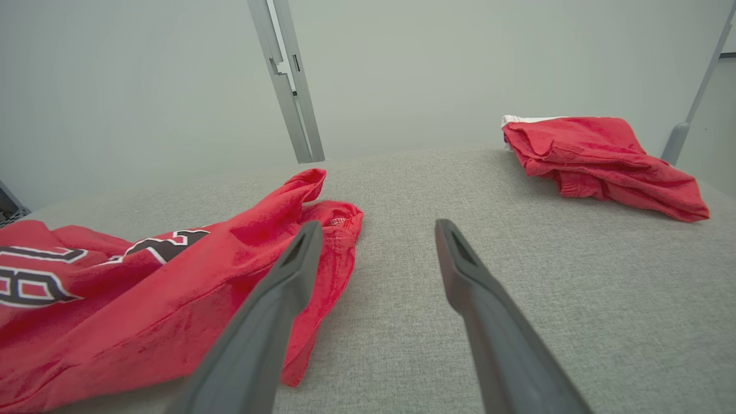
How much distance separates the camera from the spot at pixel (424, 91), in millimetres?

approx. 679 millimetres

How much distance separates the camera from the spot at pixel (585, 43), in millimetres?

approx. 611 millimetres

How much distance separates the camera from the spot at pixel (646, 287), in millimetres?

approx. 197 millimetres

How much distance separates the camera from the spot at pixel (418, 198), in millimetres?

approx. 320 millimetres

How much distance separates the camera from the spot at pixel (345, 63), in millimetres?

approx. 651 millimetres

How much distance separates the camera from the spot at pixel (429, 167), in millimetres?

approx. 386 millimetres

